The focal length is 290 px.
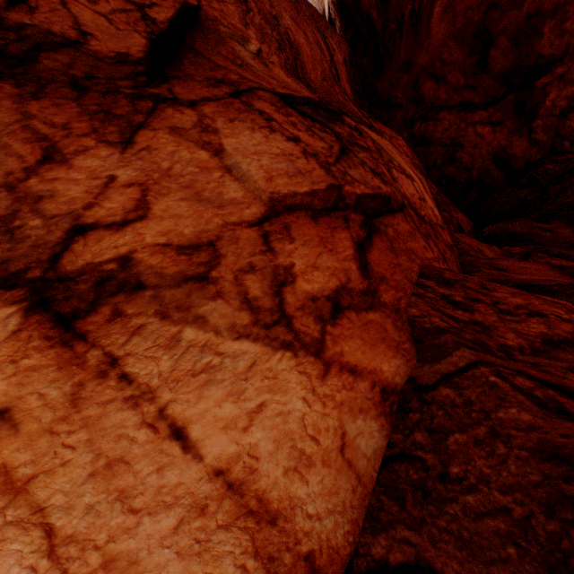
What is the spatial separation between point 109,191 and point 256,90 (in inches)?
99.3

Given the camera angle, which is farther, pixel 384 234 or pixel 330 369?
pixel 384 234

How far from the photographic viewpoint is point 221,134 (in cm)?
292

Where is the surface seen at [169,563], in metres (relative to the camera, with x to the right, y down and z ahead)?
(-0.56, 1.33, 1.38)

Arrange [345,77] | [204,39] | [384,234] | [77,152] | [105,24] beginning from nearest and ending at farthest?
1. [77,152]
2. [384,234]
3. [105,24]
4. [204,39]
5. [345,77]

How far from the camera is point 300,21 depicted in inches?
266

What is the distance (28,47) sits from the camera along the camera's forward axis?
274cm

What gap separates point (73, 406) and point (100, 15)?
4.35m

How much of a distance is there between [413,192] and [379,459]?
12.5 feet

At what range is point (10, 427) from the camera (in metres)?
1.44

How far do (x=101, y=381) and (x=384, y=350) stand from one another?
1.86 m

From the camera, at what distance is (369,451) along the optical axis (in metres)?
1.90

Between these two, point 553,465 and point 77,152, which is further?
point 77,152

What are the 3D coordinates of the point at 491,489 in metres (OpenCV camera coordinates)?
(1.04, 1.03, 1.46)

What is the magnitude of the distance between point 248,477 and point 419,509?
98 centimetres

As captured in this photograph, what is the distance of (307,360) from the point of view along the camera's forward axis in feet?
6.24

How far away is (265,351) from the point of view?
6.09 ft

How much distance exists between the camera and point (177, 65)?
3498mm

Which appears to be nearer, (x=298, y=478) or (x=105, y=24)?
(x=298, y=478)

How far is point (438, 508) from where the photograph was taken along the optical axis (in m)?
1.56

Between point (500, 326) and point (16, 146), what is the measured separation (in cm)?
403

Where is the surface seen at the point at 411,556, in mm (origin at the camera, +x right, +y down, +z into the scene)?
(649, 1408, 1499)

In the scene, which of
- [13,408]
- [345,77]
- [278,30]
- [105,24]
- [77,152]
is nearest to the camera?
[13,408]
